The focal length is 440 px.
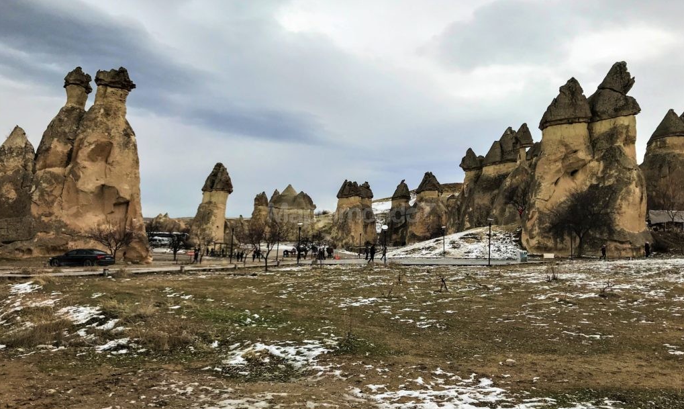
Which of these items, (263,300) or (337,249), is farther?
(337,249)

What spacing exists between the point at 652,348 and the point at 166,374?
8.98 meters

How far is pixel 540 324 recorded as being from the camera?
34.8 feet

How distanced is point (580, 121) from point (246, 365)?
122 feet

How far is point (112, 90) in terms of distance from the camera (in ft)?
102

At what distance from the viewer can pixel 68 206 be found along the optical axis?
95.4 feet

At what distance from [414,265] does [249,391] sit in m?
22.9

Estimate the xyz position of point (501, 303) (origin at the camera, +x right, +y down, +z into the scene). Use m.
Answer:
(4.88, 3.03, 13.56)

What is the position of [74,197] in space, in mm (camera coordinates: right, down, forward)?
(-17709, -483, 29333)

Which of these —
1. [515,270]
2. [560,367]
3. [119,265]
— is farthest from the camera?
[119,265]

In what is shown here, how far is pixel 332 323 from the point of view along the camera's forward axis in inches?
434

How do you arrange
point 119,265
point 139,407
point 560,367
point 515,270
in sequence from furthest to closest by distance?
point 119,265 → point 515,270 → point 560,367 → point 139,407

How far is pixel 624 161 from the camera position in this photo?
34.0 meters

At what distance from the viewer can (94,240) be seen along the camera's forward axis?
29.0 m

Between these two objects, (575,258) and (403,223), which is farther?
(403,223)

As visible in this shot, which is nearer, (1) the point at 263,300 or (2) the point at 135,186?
(1) the point at 263,300

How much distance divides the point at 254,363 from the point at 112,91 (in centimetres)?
2921

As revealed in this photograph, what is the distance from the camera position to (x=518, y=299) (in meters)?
14.1

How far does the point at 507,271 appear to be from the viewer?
23.3 meters

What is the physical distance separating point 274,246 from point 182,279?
47.7 metres

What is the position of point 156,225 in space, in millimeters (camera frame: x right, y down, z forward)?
(-31184, 3620, 74227)

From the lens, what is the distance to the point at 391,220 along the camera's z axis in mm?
67752

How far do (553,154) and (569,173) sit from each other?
2118mm
